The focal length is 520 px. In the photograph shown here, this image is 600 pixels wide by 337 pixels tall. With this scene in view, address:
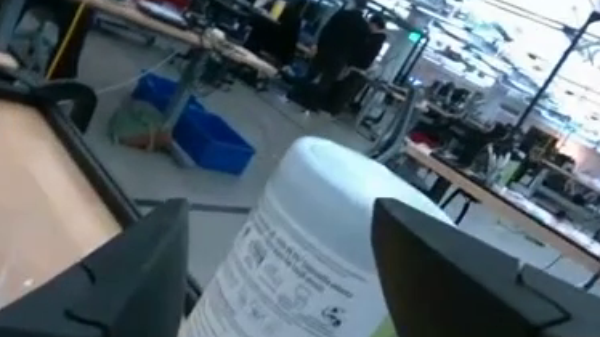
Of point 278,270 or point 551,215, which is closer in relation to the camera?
point 278,270

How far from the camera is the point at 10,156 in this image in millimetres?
519

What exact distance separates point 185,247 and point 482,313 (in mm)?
51

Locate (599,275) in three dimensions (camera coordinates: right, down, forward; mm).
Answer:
(1162, 413, 2240)

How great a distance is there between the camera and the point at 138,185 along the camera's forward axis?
2.651 metres

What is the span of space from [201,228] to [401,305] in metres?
2.568

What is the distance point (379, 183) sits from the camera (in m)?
0.301

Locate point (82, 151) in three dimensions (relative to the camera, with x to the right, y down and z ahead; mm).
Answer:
(-259, -19, 587)

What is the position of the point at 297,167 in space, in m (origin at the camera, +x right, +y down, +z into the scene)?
(-0.002, -0.001, 0.279)

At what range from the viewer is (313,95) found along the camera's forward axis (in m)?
4.976

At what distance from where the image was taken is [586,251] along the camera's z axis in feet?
7.582

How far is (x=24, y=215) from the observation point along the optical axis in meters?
0.449

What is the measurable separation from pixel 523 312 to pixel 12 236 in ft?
1.459

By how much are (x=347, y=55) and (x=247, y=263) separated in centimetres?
470.1

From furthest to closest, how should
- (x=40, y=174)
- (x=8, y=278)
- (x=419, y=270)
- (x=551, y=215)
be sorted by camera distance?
(x=551, y=215)
(x=40, y=174)
(x=8, y=278)
(x=419, y=270)

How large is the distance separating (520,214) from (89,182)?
2.215 m

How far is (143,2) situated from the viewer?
8.227 feet

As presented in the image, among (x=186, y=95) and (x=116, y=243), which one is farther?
(x=186, y=95)

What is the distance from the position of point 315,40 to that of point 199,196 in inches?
96.77

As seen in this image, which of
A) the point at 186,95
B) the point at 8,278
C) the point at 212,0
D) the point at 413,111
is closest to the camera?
the point at 8,278

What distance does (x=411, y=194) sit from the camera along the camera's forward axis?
315mm

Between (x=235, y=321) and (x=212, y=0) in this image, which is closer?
(x=235, y=321)

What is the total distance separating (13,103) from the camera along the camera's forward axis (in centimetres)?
63.2
